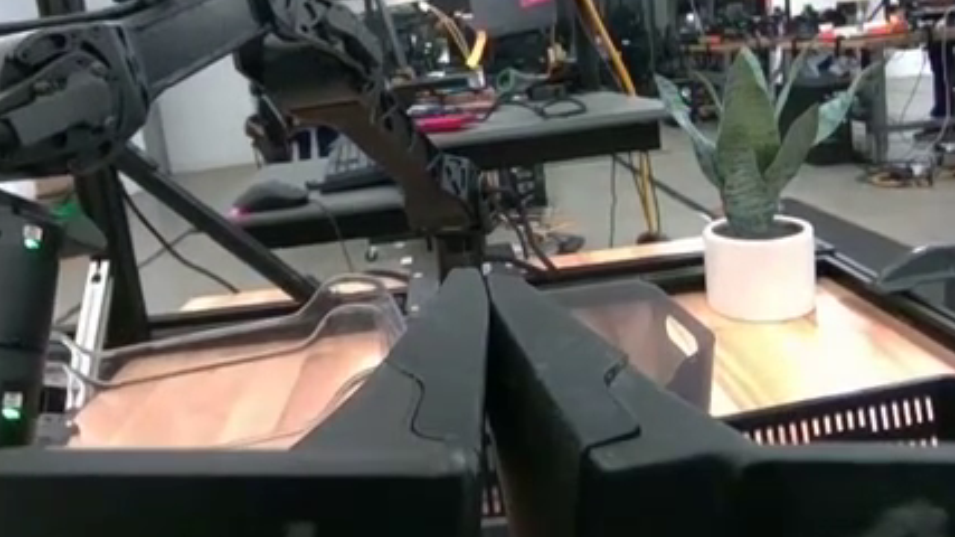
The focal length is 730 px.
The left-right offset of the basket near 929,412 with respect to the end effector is 287 mm right.
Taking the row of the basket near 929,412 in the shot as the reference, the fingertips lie above it.
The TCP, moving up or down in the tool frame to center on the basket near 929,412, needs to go 223 mm down.
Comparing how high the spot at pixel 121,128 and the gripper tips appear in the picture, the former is higher.
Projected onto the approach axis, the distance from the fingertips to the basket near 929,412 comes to 246 mm.
